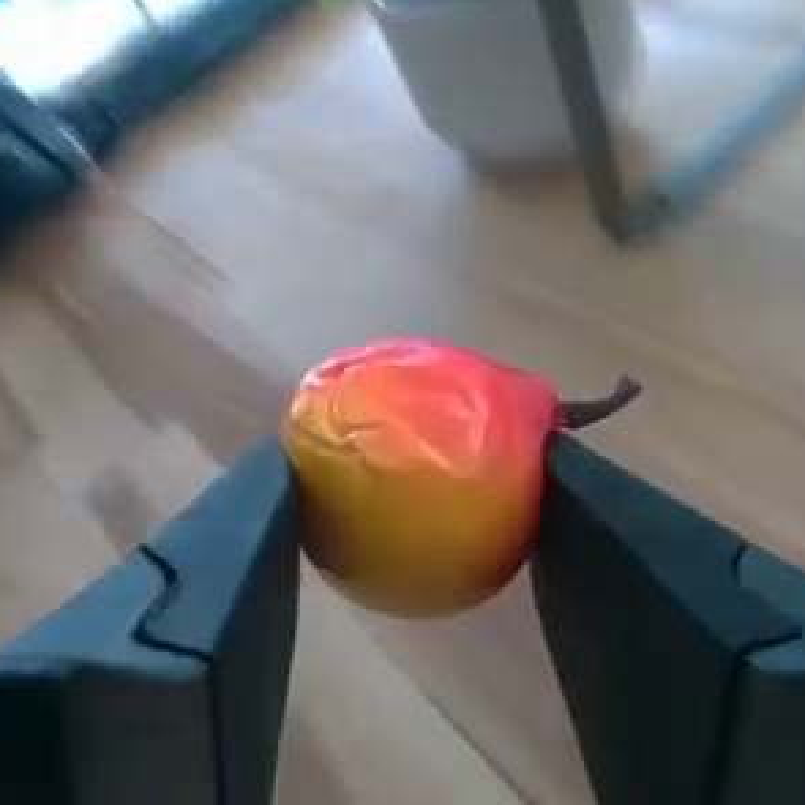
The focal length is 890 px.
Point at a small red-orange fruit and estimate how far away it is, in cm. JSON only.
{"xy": [421, 473], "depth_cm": 8.7}
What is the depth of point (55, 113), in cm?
50.2
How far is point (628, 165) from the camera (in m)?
0.325
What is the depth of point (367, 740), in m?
0.216
